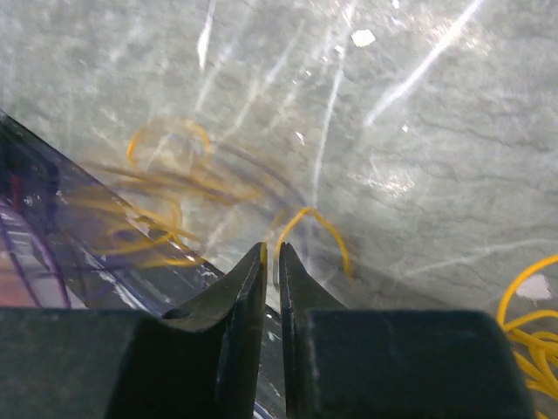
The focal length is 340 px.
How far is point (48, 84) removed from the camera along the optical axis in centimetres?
28.2

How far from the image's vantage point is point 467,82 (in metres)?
0.11

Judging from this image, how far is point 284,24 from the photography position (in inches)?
5.78

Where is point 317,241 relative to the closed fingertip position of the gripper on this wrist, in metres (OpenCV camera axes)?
(0.020, -0.003, 0.007)

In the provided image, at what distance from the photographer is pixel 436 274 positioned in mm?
129

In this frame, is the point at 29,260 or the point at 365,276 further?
the point at 29,260

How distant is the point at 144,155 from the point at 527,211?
0.678 ft

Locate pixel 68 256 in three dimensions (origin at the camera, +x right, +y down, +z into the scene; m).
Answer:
(-0.195, 0.043, 0.304)

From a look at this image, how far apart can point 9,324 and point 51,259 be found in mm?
359

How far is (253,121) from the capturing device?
0.17 metres

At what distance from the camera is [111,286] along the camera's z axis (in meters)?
0.27

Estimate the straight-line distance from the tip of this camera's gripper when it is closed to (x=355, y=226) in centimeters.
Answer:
3.6

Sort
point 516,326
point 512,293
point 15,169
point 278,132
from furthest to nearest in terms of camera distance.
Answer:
point 15,169 > point 278,132 > point 512,293 > point 516,326

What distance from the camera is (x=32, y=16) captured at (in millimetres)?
276

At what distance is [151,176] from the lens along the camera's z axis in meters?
0.22

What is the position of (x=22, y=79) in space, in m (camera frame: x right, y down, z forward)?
(-0.240, -0.117, 0.309)

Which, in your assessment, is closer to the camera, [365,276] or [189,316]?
[189,316]

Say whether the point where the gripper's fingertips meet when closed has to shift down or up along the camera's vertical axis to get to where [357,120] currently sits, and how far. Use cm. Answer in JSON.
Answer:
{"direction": "up", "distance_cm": 5.3}

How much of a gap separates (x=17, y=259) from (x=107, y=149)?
0.25 metres

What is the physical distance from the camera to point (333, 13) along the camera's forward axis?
134mm

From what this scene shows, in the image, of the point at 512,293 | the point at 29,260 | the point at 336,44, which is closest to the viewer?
the point at 512,293

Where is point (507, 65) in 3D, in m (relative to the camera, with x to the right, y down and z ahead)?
(0.069, -0.044, 0.105)

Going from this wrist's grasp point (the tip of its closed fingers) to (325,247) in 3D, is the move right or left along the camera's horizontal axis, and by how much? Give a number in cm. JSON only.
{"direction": "right", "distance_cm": 2.3}

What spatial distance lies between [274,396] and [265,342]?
32mm

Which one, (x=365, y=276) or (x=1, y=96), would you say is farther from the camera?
(x=1, y=96)

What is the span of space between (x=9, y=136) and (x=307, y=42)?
33.6 centimetres

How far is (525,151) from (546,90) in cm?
1.8
